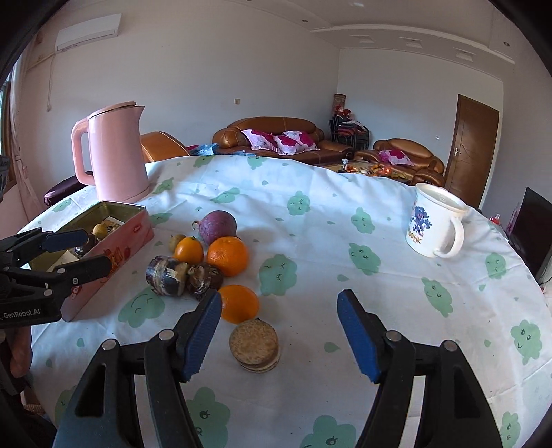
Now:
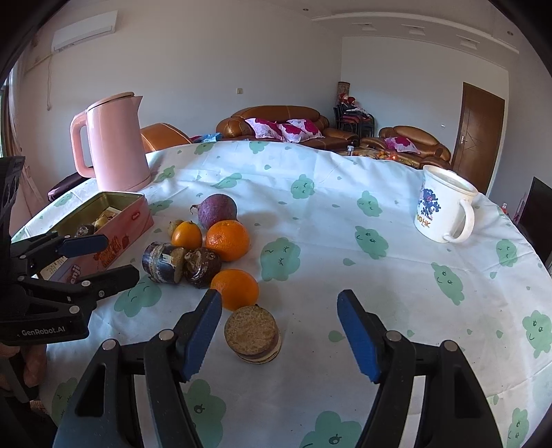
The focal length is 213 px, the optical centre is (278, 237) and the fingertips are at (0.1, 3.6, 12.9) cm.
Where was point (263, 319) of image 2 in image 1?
[265, 332]
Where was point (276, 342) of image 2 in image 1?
[277, 352]
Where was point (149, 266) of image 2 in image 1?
[153, 280]
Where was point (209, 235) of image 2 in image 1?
[211, 251]
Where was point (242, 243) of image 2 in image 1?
[242, 259]
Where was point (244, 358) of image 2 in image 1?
[247, 368]
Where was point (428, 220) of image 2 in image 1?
[419, 236]
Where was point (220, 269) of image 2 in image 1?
[222, 284]
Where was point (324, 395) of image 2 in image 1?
[321, 401]
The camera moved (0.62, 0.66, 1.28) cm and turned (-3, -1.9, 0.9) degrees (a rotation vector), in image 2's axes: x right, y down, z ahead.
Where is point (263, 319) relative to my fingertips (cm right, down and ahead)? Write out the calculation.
In image 1: (265, 332)
Lens distortion: small
Corrected for the turn = (265, 332) rotated by (3, 1.9, -0.9) degrees = (274, 319)
Parallax in x = 274 - 263 = 11 px
Pixels from centre = 274 - 278 = -4 px
Depth = (focal length * move right - pixels from centre * move ahead) / parallax = (213 * 0.62 - (-4) * 1.28) / 11 = (132.06 - (-5.12)) / 11 = 137.18 / 11 = 12.5 cm
Right of the camera: about -0.9 cm
Down from the camera: about 5.1 cm
Offset = (right, down, depth) - fingertips = (-0.9, 5.1, 12.5) - (0.1, 3.6, 12.9) = (-1.0, 1.5, -0.4) cm
If I closed now, would that point be between the fingertips? maybe
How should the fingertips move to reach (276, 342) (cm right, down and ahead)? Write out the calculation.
In image 1: (277, 352)
Lens distortion: significant, but it mostly cancels in the depth
Corrected for the turn = (277, 352) rotated by (3, 1.9, -0.9) degrees = (286, 338)
Parallax in x = 286 - 276 = 10 px
Pixels from centre = 286 - 278 = 8 px
Depth = (focal length * move right - pixels from centre * move ahead) / parallax = (213 * 0.62 - 8 * 1.28) / 10 = (132.06 - 10.24) / 10 = 121.82 / 10 = 12.2 cm
Right of the camera: about -0.1 cm
Down from the camera: about 6.6 cm
Offset = (right, down, depth) - fingertips = (-0.1, 6.6, 12.2) - (0.1, 3.6, 12.9) = (-0.2, 3.0, -0.7) cm
If I closed now, would that point be between the fingertips? no
